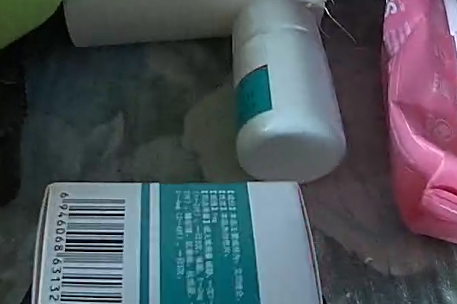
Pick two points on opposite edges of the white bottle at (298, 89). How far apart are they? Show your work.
True span: about 3.2 cm
Edges: (234, 92), (334, 88)
Span in pixels = sqrt((334 - 234)^2 + (92 - 88)^2) = 100 px
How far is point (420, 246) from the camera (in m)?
0.133
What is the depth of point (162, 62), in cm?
18.1
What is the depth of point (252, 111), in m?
0.137
